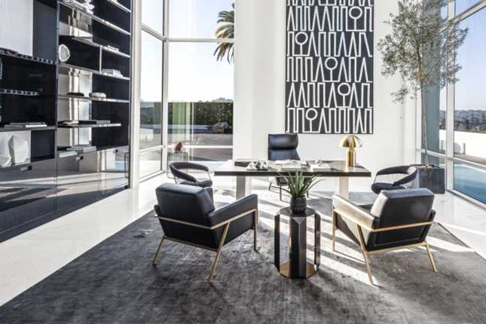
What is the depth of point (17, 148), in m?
4.426
